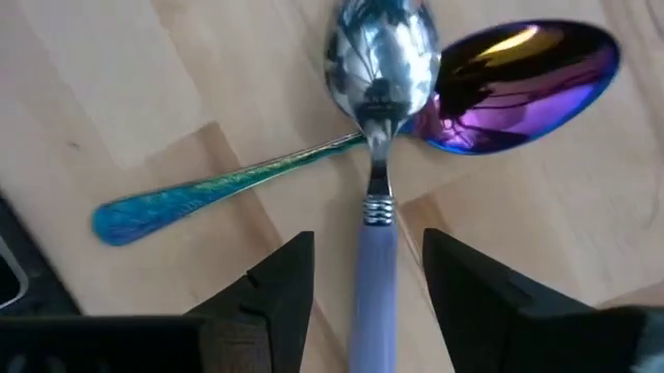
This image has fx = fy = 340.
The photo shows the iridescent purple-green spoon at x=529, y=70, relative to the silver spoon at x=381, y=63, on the right.
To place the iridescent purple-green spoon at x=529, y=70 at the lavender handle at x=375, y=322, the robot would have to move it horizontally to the left in the image.
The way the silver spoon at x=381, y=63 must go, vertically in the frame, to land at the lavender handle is down.
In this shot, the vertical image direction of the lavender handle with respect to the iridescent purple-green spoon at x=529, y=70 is down.
